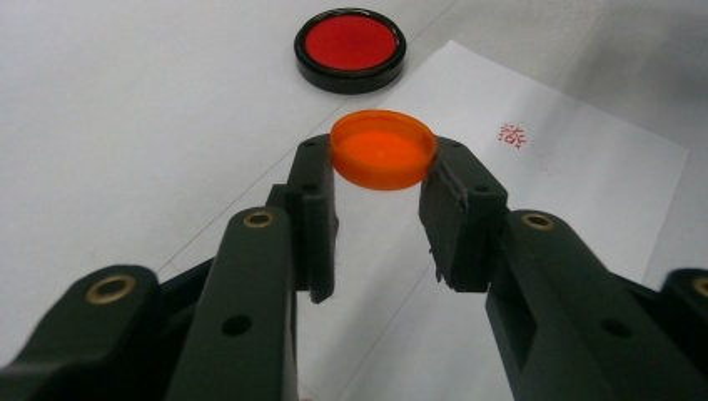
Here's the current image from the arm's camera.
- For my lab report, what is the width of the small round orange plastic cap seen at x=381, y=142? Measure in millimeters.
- 23 millimeters
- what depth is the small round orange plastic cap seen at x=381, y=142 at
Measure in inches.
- 3.4 inches
